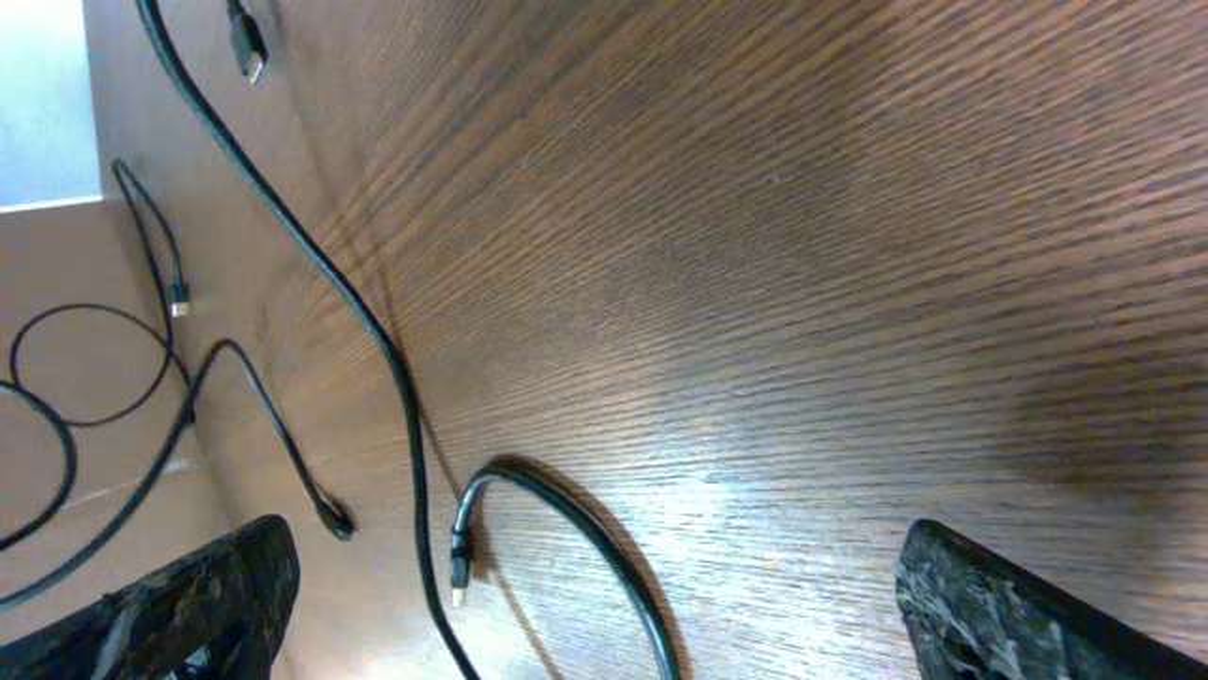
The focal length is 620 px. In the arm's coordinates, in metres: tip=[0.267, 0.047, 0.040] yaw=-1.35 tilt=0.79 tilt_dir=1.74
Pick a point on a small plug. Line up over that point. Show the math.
Small plug: at (246, 31)
Going straight down, the gripper lands at: (781, 434)
Gap right in the picture ~ -0.267 m
Gap up in the picture ~ 0.091 m
Picture right, in the arm's axes = (cos(yaw), sin(yaw)) = (cos(-1.35), sin(-1.35)) = (0.219, -0.976)
Picture up, in the arm's axes = (-sin(yaw), cos(yaw)) = (0.976, 0.219)
Move = gap right * picture right + gap up * picture up = -0.267 * (0.219, -0.976) + 0.091 * (0.976, 0.219) = (0.030, 0.281) m
New position = tip + move = (0.267, 0.047) + (0.030, 0.281) = (0.297, 0.328) m
Length of the move = sqrt(0.030**2 + 0.281**2) = 0.283 m
Lined up to begin with (within 0.02 m)? 0.283 >= 0.02, so no
